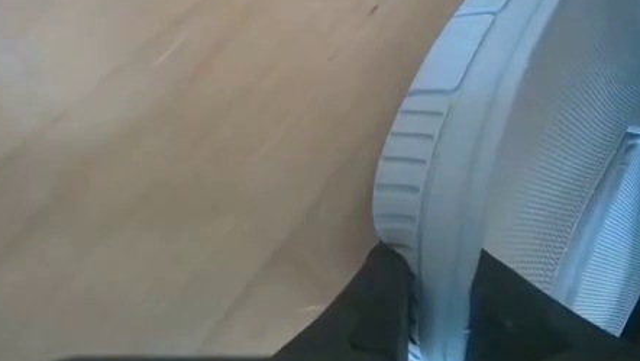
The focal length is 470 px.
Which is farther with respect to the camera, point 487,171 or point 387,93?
point 387,93

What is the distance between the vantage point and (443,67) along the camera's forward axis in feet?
0.314

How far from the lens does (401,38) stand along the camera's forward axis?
0.385ft

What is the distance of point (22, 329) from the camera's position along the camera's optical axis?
74 mm

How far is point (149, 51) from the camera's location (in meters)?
0.078

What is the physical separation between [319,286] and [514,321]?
53mm

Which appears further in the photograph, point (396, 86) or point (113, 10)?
point (396, 86)

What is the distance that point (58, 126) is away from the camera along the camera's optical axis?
0.072 meters

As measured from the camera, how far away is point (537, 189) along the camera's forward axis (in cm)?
16.3

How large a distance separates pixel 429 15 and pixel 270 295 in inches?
3.23

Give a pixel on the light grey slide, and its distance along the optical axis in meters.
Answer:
(591, 141), 0.180 meters

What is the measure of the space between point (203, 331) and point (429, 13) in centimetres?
9.5

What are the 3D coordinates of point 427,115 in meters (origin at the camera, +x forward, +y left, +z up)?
(0.094, -0.022, 0.013)

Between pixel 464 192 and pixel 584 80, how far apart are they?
0.360ft

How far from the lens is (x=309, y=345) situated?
0.203ft

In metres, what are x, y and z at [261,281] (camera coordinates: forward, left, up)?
(0.100, 0.012, -0.021)

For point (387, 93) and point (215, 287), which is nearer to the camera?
point (215, 287)

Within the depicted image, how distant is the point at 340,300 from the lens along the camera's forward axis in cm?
7.7
